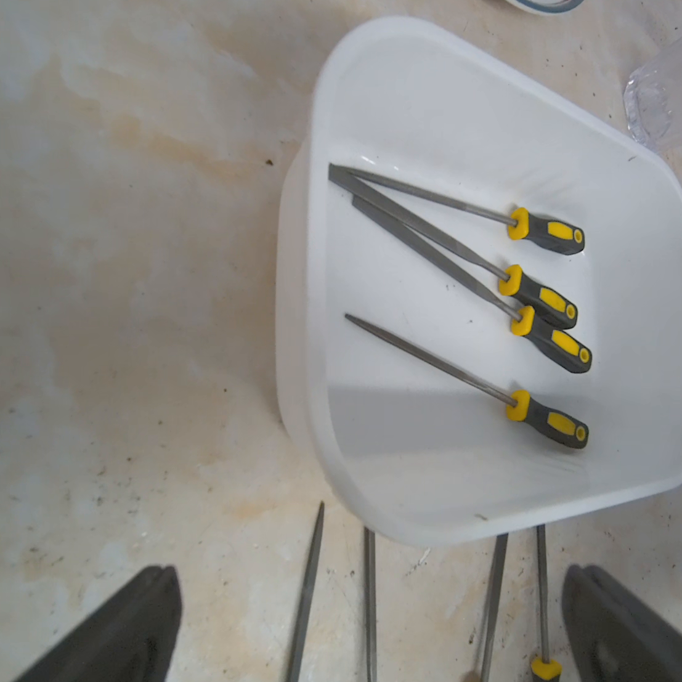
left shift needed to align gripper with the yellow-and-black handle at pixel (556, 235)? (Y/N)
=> N.
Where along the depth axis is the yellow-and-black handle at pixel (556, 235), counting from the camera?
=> 244 millimetres.
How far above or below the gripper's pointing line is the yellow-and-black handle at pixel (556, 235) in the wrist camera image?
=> 26 millimetres up.
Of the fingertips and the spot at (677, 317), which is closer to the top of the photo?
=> The spot at (677, 317).
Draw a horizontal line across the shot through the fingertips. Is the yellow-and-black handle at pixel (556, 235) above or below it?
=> Above.
